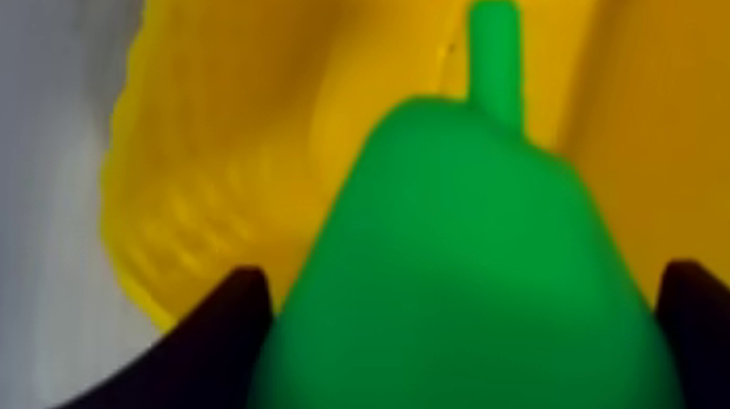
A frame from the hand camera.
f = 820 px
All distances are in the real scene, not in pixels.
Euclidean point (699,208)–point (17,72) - 276 mm.
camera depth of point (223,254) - 264 mm.
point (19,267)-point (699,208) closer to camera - Point (699,208).
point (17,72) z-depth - 325 mm.
